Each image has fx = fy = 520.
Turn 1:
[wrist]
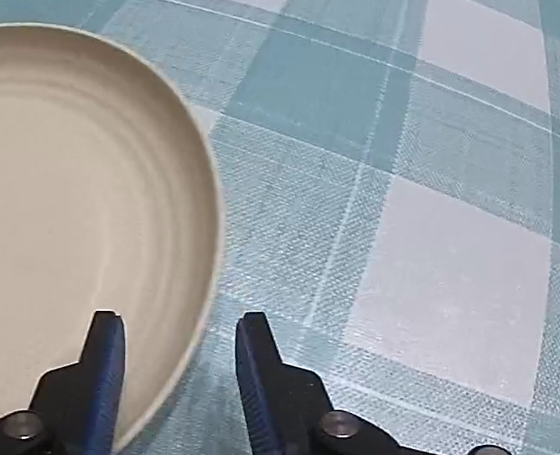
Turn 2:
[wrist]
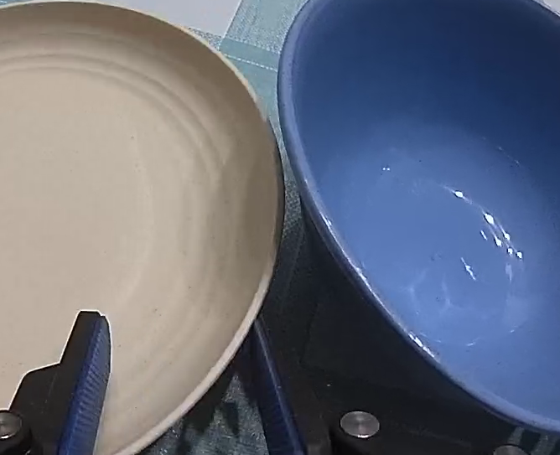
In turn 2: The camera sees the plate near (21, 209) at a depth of 163 millimetres.
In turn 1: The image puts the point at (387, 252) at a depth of 186 millimetres.
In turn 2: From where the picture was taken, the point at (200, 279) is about 155 millimetres away.
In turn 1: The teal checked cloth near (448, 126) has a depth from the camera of 221 millimetres.
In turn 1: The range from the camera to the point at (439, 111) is 225 millimetres.
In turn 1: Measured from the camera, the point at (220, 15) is 241 millimetres away.
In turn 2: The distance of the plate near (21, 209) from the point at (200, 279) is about 70 millimetres.
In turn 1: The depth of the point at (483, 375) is 167 millimetres.
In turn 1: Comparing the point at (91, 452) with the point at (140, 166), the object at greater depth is the point at (140, 166).
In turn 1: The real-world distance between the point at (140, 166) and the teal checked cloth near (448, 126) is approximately 136 millimetres.
